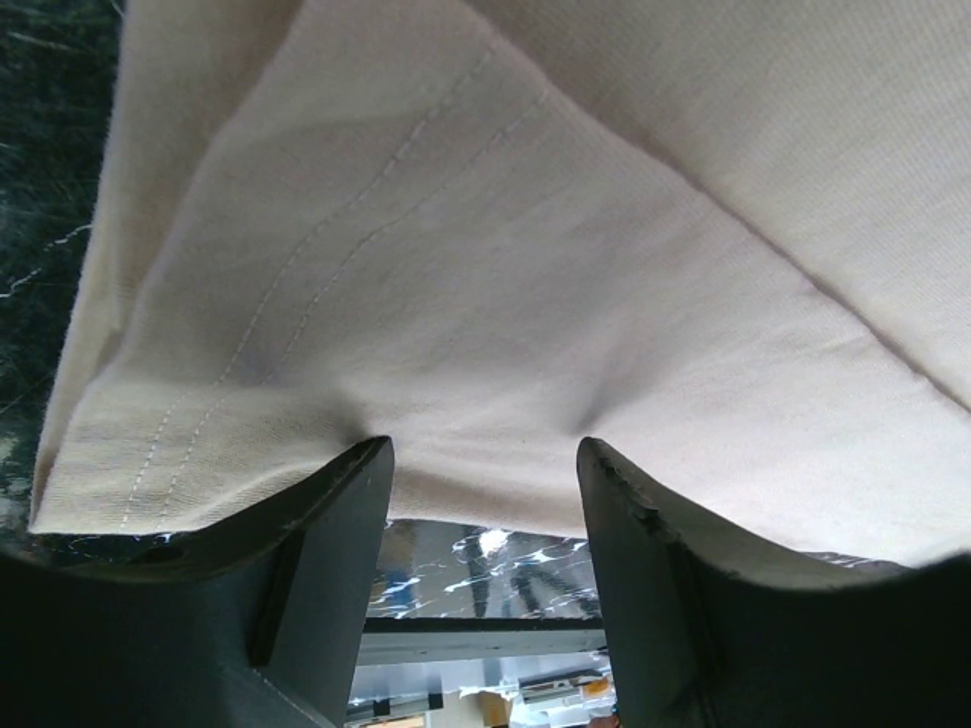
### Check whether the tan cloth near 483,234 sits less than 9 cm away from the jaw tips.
yes

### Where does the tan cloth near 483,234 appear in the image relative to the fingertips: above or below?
above

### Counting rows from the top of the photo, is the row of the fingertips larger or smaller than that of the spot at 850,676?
smaller

